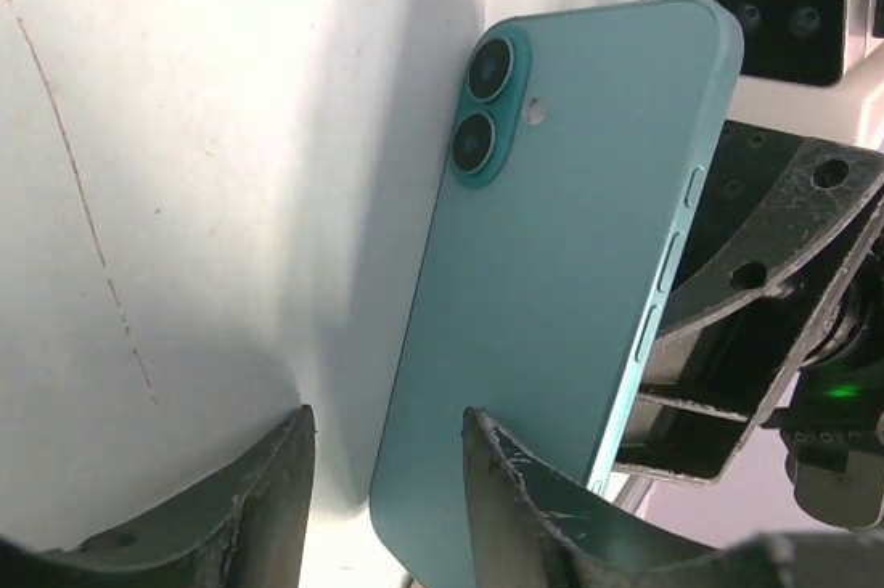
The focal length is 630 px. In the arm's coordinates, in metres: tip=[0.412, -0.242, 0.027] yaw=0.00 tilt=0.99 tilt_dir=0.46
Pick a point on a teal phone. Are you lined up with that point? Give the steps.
Teal phone: pixel (590, 108)
Going straight down, the gripper lands at: (326, 396)
Gap right in the picture ~ 0.041 m
Gap up in the picture ~ 0.067 m
Picture right, in the arm's axes = (cos(yaw), sin(yaw)) = (cos(0.00), sin(0.00)) = (1.000, 0.000)
Picture up, in the arm's axes = (-sin(yaw), cos(yaw)) = (0.000, 1.000)
Move = gap right * picture right + gap up * picture up = 0.041 * (1.000, 0.000) + 0.067 * (0.000, 1.000) = (0.041, 0.067) m
Target = tip + move = (0.412, -0.242) + (0.041, 0.067) = (0.453, -0.175) m
Length of the move = sqrt(0.041**2 + 0.067**2) = 0.079 m
Lined up (within 0.02 m)? 0.079 >= 0.02, so no
